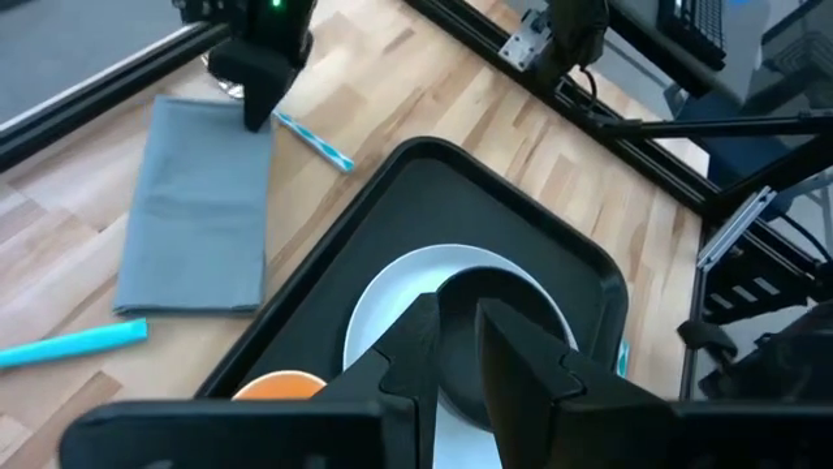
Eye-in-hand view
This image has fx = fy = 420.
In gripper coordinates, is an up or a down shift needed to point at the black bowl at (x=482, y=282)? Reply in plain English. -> To aim directly at the black bowl at (x=482, y=282), the end effector must shift, in its own frame, down.
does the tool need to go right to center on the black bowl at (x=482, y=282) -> Yes
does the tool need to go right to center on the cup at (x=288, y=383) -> No
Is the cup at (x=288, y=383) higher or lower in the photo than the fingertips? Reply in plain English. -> The cup at (x=288, y=383) is lower in the photo.
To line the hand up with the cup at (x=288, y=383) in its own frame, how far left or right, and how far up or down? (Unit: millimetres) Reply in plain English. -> The in-plane displacement from the gripper axis to the cup at (x=288, y=383) amounts to 105 millimetres left and 145 millimetres down.
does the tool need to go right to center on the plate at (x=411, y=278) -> No
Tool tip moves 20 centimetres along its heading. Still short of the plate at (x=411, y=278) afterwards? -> Yes
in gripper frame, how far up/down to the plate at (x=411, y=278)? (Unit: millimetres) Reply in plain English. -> In the gripper's own frame, the vertical correction needed to align with the plate at (x=411, y=278) is 142 millimetres down.
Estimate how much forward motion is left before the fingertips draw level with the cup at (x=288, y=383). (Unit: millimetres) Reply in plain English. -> Measured along the approach axis, the fingertips are short of the cup at (x=288, y=383) by 151 millimetres.
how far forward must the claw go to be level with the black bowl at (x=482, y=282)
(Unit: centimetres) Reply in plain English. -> Along the gripper's pointing direction, the black bowl at (x=482, y=282) lies ahead of the fingertips by 29.0 centimetres.
